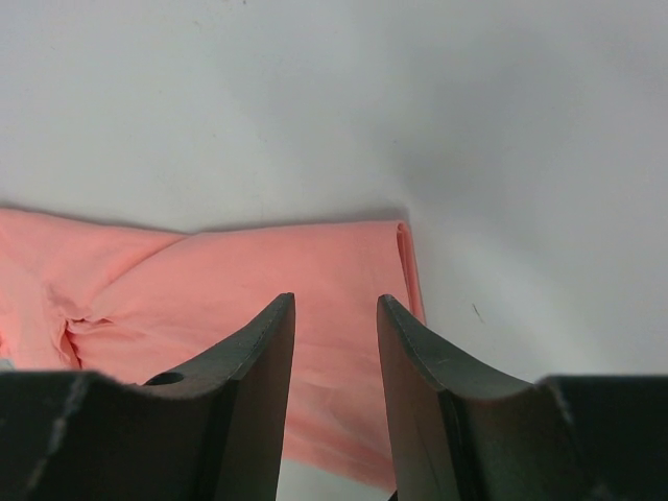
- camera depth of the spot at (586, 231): 0.195 m
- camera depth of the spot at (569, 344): 0.214 m
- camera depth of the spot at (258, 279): 0.306 m
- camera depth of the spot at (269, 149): 0.271 m
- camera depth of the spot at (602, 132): 0.181 m
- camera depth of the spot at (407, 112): 0.220 m
